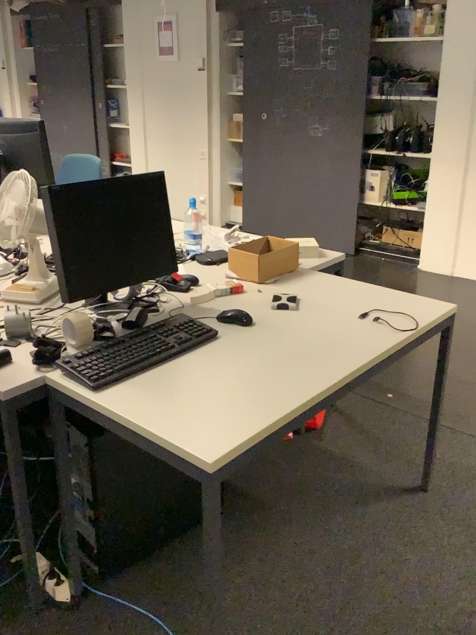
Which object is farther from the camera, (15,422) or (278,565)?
(15,422)

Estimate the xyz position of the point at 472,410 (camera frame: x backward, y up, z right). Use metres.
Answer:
(-2.90, -0.42, 1.05)

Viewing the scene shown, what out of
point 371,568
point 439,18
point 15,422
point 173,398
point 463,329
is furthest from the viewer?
point 439,18

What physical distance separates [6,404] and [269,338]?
0.75 m

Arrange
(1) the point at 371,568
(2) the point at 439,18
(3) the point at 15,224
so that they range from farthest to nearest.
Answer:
(2) the point at 439,18
(3) the point at 15,224
(1) the point at 371,568

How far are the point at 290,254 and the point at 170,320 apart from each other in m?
0.69

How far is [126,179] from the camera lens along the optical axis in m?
1.98

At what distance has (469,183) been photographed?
4.39 m

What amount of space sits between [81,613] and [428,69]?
4.15 metres

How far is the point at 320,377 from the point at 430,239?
132 inches

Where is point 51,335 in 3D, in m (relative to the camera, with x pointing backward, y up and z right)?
(-1.86, -0.05, -0.55)

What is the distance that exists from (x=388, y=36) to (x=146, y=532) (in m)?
3.95

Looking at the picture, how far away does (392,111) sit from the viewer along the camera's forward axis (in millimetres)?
4832

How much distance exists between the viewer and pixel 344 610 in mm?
1866

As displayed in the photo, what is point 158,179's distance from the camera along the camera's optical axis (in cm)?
215

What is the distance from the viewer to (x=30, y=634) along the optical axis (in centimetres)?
179

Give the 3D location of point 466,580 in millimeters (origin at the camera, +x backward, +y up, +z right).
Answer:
(-1984, -799, 695)

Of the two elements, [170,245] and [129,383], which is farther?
[170,245]

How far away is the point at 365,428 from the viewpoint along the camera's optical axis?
2780mm

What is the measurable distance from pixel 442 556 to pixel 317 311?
0.88m

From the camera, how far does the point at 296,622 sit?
182 cm

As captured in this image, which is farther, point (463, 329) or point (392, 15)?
point (392, 15)

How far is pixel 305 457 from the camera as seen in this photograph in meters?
2.58
